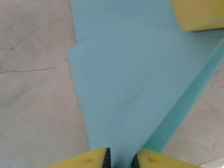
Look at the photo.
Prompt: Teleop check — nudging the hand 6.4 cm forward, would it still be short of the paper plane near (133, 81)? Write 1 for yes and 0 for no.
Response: 0

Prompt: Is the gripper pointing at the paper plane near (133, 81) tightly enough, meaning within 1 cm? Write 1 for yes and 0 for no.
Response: 0

